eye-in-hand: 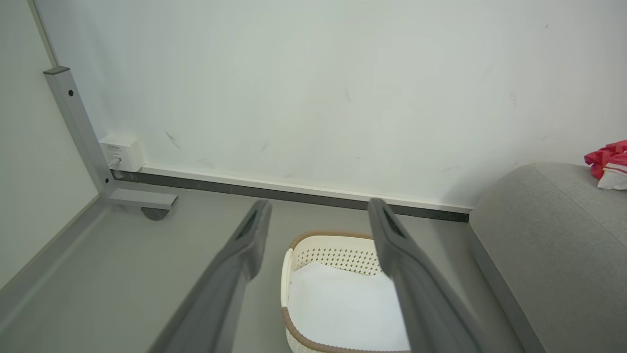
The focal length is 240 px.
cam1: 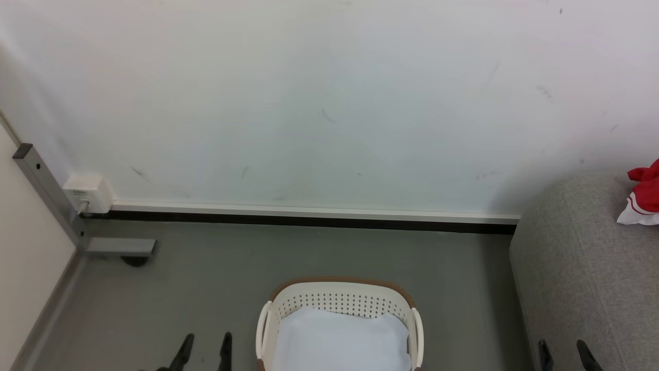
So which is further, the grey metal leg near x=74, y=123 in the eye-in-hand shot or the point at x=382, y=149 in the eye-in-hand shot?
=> The point at x=382, y=149 in the eye-in-hand shot.
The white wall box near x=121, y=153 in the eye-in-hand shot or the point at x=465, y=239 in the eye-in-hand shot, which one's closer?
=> The white wall box near x=121, y=153 in the eye-in-hand shot, it seems.
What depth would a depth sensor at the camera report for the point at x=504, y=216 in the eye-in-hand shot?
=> 576 millimetres, roughly.
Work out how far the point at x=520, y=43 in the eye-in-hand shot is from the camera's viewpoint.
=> Looks like 525 millimetres.
